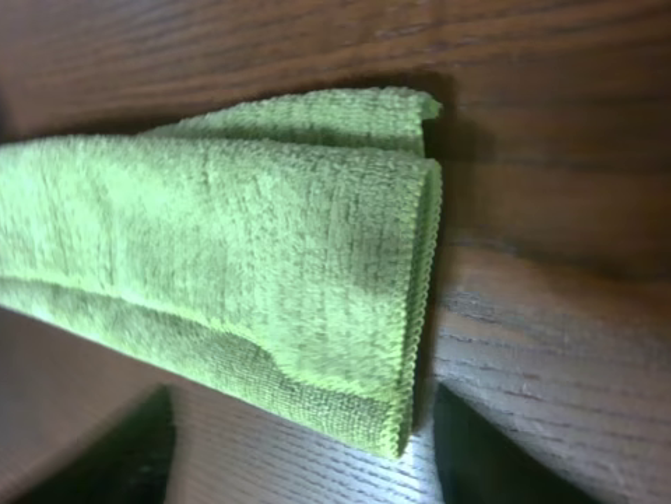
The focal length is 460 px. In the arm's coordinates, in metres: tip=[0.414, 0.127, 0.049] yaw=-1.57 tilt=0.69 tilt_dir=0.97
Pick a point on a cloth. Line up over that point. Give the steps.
Cloth: at (218, 240)
Going straight down, the gripper lands at: (388, 360)
Gap right in the image ≈ -0.060 m
Gap up in the image ≈ 0.034 m
Image right, in the arm's axes = (cos(yaw), sin(yaw)) = (cos(-1.57), sin(-1.57)) = (0.001, -1.000)
Image up, in the arm's axes = (-sin(yaw), cos(yaw)) = (1.000, 0.001)
Move = gap right · image right + gap up · image up = -0.060 · (0.001, -1.000) + 0.034 · (1.000, 0.001) = (0.034, 0.060) m
New position = tip + move = (0.414, 0.127) + (0.034, 0.060) = (0.448, 0.187) m
Distance to move = √(0.034² + 0.060²) = 0.069 m
Lined up already (within 0.02 m)? 0.069 ≥ 0.02, so no
